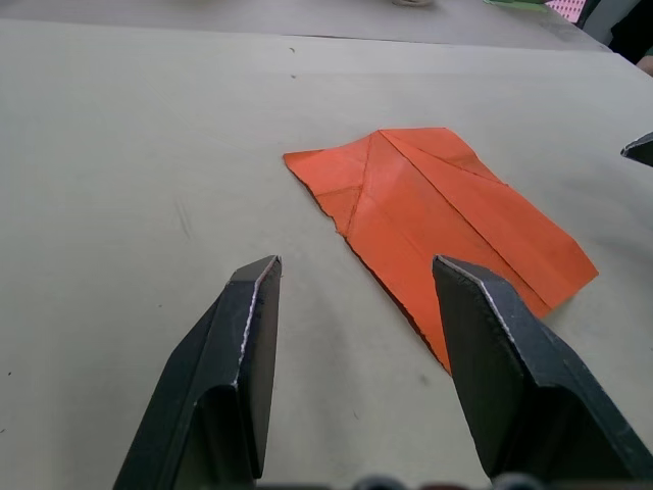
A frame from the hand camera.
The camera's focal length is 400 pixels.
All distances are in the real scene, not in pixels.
(1) How far does the spot at pixel (248, 363) sit from the spot at pixel (112, 253)?
Solution: They're about 12.2 centimetres apart.
(2) Estimate depth: the spot at pixel (549, 292).
Solution: Roughly 20.8 centimetres.
(3) Depth reading at the spot at pixel (248, 363)?
Solution: It's about 6.2 centimetres away.
